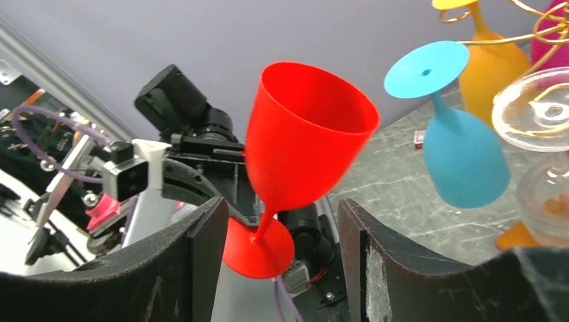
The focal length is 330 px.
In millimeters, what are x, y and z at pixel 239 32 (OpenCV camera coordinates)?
(-90, -257, 667)

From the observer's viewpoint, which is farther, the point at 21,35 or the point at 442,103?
the point at 21,35

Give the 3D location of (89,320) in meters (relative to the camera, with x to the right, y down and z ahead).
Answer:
(-0.032, 0.026, 0.055)

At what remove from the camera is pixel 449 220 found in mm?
550

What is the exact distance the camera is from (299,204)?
0.243m

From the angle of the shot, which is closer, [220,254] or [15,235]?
[220,254]

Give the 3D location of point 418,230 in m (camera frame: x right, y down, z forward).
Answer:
(0.235, 0.122, 0.570)

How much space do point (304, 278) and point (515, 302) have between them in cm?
60.9

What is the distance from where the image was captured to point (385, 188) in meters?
0.679

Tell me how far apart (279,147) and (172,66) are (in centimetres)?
25.7

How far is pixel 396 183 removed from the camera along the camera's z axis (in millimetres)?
669

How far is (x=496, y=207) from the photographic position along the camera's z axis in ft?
1.702

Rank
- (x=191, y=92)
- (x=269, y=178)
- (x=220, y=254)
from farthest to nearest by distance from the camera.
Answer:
(x=191, y=92) > (x=269, y=178) > (x=220, y=254)

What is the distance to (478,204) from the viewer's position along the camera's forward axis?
0.350 m

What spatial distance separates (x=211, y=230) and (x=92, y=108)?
0.705m

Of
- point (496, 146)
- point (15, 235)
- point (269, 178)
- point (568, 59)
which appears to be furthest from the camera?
point (15, 235)

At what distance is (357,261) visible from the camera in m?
0.102

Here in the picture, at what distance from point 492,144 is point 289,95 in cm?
21.9

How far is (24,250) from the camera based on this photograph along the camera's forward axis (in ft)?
8.523

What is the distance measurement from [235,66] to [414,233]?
19.05 inches

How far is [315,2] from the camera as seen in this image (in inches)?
25.64

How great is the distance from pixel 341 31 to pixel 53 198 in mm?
741

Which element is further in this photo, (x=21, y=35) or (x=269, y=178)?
(x=21, y=35)
